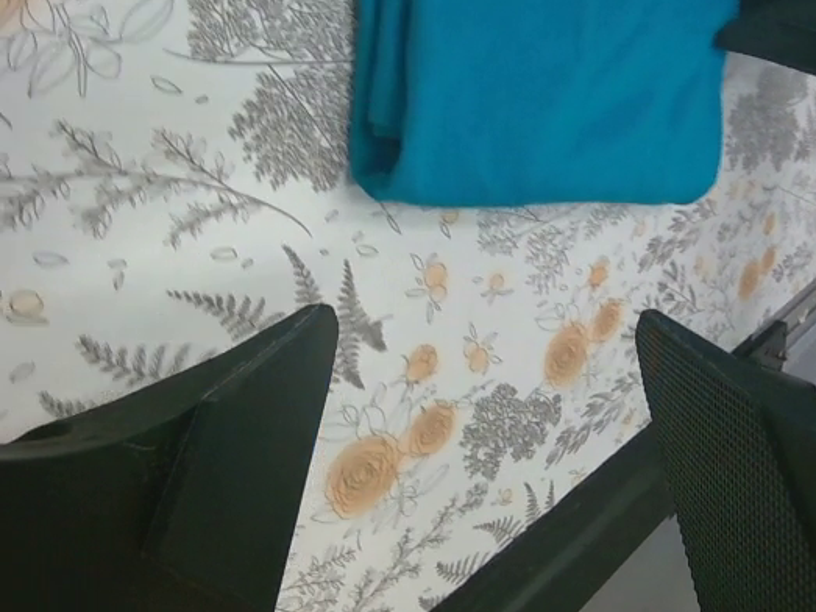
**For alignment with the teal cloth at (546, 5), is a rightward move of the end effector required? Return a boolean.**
true

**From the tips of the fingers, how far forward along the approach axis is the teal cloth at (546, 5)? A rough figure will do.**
7 in in the pointing direction.

